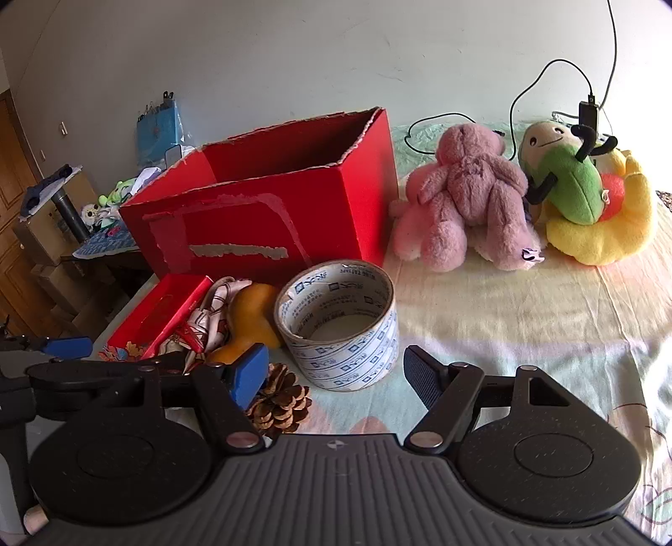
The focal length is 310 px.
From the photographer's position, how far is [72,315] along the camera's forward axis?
949 millimetres

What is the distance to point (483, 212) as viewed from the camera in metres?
0.218

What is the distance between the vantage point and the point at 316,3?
1.687 feet

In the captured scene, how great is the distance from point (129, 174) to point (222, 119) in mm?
640

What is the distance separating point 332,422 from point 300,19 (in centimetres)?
78.4

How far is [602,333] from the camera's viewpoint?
6.33 inches

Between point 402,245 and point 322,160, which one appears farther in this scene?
point 322,160

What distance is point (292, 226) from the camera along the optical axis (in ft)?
0.712

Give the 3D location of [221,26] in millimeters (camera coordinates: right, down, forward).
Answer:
(-308, -654, 597)

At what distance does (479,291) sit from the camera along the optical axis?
0.228 metres

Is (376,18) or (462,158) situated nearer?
(462,158)

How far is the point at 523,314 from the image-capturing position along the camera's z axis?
0.645 feet

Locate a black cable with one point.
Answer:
(511, 114)

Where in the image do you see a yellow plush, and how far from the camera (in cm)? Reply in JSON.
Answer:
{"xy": [605, 235], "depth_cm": 19.0}

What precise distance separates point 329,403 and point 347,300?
7.6 cm

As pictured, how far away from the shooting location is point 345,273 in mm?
214

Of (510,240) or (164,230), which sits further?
(164,230)

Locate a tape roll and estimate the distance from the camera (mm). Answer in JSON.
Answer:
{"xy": [340, 328], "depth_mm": 228}

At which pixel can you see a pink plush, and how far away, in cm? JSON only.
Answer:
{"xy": [471, 198], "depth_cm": 21.8}

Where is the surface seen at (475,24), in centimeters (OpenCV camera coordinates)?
(28.4, -51.1, 44.6)

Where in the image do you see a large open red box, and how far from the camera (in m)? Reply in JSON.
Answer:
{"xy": [261, 210], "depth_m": 0.213}

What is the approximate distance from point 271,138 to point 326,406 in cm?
31.1

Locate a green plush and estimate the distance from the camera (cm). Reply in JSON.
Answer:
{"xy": [567, 185], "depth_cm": 19.0}
